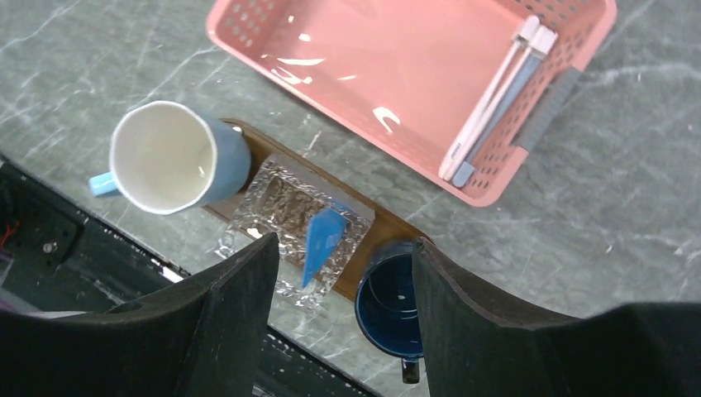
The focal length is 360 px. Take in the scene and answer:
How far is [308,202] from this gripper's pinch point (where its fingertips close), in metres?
0.149

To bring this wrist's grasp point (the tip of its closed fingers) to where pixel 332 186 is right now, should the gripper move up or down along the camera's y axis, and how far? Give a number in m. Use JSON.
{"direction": "up", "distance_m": 0.028}

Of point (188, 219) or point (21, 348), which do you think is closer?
point (21, 348)

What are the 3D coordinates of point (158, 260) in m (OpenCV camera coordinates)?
(-0.231, 0.073, 0.414)

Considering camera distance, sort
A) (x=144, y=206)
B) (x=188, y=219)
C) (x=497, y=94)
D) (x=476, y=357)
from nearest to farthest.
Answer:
(x=476, y=357) → (x=144, y=206) → (x=497, y=94) → (x=188, y=219)

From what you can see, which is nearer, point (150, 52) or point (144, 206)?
point (144, 206)

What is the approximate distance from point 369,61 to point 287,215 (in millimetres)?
197

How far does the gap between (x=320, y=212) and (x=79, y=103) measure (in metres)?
0.326

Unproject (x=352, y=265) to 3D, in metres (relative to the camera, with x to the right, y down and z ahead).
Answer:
(-0.005, 0.073, 0.378)

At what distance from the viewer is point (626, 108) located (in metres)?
0.381

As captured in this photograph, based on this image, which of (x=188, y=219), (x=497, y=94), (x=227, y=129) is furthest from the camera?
(x=188, y=219)

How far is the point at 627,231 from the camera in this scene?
1.280 ft

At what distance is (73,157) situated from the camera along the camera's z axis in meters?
0.408

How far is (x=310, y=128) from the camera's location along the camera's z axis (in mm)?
396

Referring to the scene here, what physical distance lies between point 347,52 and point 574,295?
0.367 m

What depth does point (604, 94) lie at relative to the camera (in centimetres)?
38.1

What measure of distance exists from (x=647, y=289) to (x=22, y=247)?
0.709m

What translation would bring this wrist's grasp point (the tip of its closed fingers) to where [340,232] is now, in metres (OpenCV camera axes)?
(-0.007, 0.010, 0.141)

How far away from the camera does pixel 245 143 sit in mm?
344

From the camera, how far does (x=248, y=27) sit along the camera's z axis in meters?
0.353

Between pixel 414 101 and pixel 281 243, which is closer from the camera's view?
pixel 281 243

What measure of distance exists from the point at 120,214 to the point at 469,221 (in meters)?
0.398

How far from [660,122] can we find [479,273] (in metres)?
0.252

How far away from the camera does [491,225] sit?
15.56 inches

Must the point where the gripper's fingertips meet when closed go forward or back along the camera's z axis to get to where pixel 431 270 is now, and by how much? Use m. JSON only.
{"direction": "back", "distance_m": 0.044}

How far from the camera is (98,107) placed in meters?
0.403

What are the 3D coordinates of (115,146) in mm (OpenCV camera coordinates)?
(-180, -37, 264)
